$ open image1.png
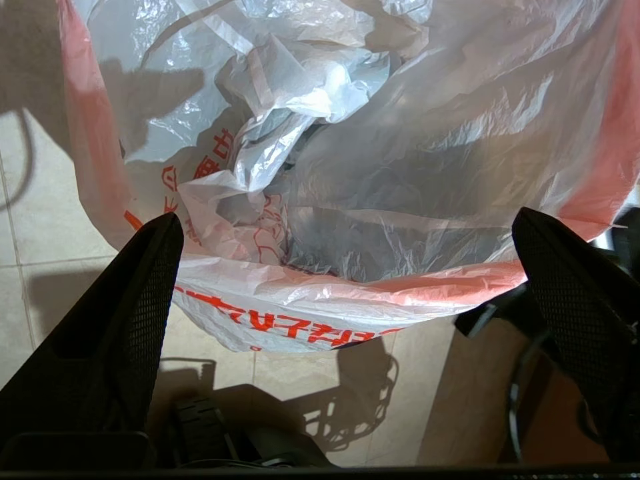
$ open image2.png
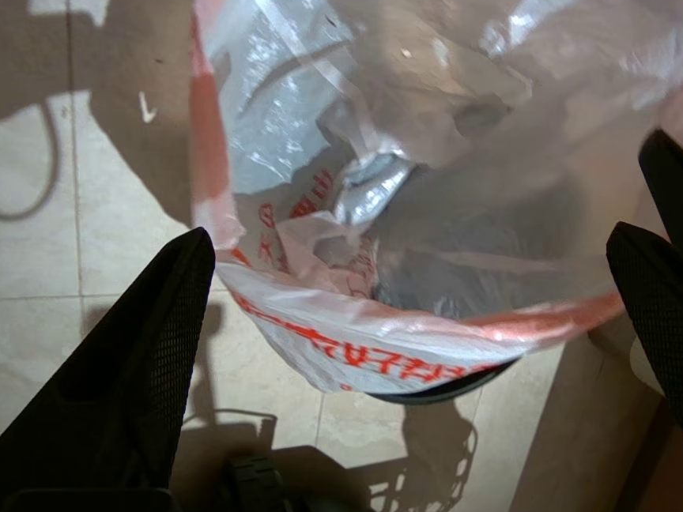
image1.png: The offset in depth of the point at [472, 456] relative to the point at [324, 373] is 17.1 in.
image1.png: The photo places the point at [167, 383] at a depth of 25.9 in.
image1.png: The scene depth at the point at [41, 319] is 20.9 in.
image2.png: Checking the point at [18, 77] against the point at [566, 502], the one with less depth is the point at [18, 77].
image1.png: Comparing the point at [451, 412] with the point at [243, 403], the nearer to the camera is the point at [243, 403].
